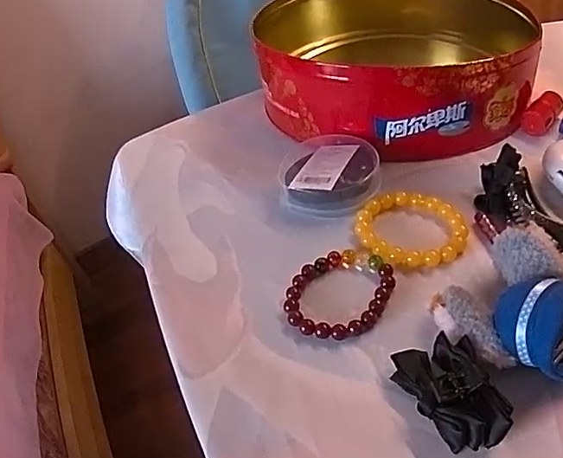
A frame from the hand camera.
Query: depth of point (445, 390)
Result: 252mm
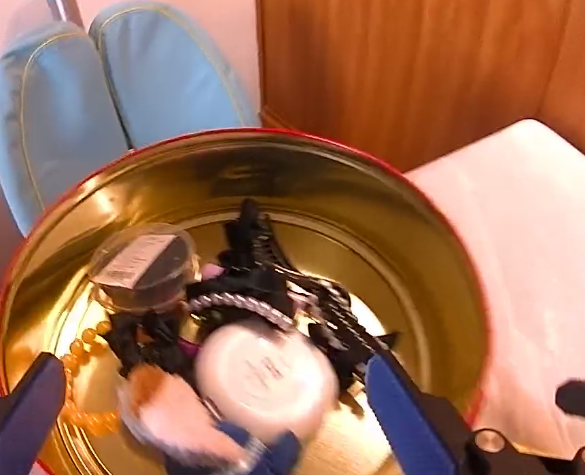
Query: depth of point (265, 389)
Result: 218mm
